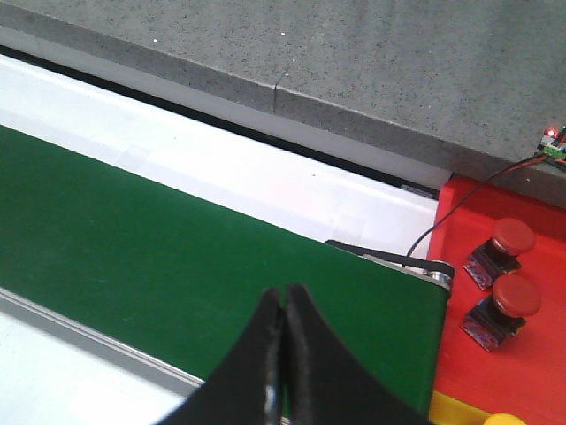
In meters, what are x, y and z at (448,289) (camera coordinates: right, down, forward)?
(0.144, 0.074, 0.373)

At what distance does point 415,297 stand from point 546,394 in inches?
6.03

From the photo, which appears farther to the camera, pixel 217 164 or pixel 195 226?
pixel 217 164

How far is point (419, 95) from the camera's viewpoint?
50.2cm

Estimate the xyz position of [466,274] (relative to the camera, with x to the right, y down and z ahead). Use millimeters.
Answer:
(195, 75, 459)

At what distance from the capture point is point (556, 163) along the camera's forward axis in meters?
0.44

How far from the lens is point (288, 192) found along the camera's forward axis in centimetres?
52.0

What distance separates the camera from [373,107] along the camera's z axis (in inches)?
18.94

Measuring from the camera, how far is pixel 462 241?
0.49m

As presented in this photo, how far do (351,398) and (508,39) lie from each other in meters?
0.67

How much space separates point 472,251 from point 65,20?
559mm

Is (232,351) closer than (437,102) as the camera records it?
Yes

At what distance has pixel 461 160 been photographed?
464 mm

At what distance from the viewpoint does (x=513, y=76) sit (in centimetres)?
54.2

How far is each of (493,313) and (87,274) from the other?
34.5cm

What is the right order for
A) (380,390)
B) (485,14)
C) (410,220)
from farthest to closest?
(485,14) → (410,220) → (380,390)

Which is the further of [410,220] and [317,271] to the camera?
[410,220]

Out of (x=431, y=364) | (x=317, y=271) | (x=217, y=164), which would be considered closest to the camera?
(x=431, y=364)

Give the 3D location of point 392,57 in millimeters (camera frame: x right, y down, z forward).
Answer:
(140, -181, 548)

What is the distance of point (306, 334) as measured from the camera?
8.7cm

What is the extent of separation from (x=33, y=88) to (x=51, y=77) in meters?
0.03

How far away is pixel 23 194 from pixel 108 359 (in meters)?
0.17

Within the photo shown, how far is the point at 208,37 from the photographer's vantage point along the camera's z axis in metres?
0.55
